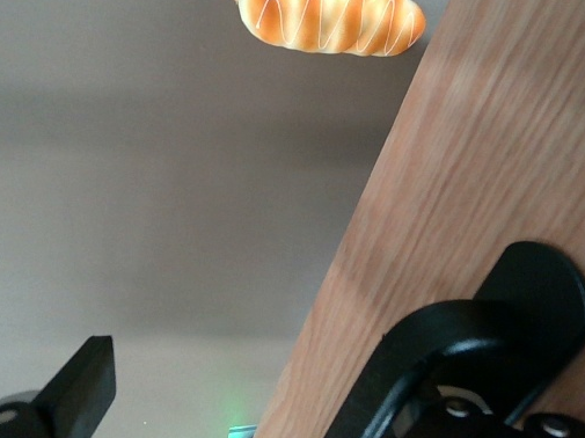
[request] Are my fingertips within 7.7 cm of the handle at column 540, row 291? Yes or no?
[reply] no
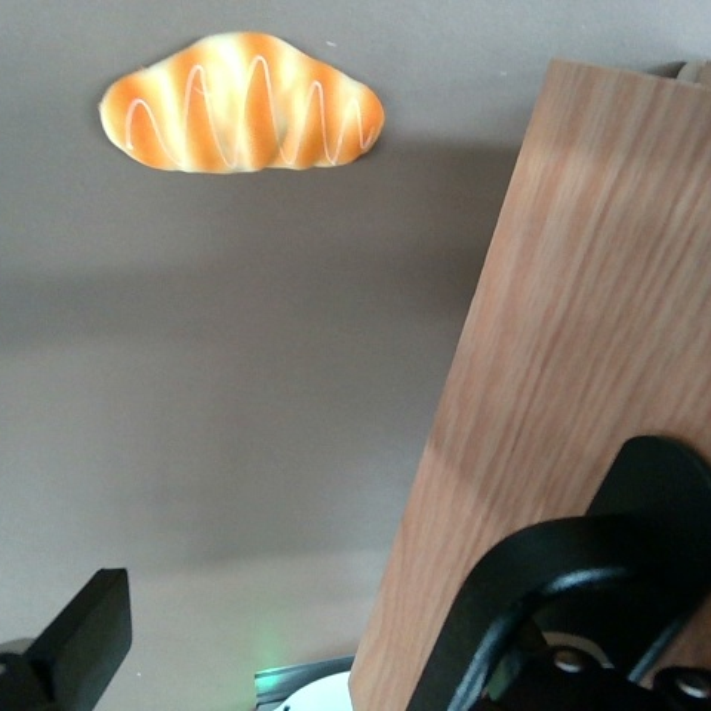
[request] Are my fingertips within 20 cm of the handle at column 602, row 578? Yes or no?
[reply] yes
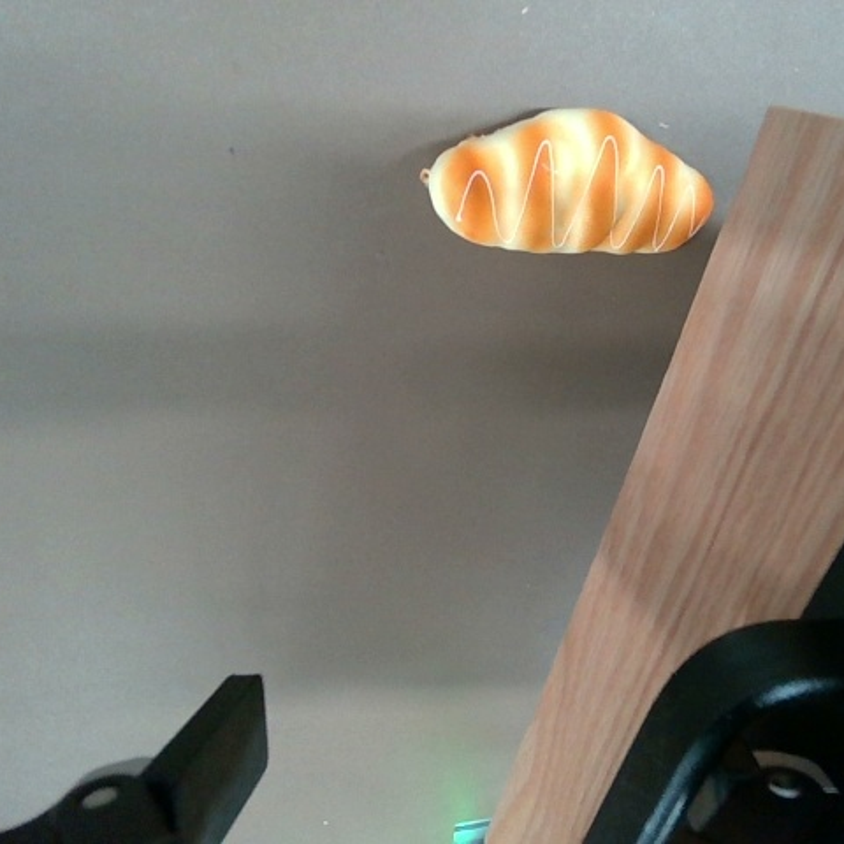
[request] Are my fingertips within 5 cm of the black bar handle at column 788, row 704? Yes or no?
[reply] no
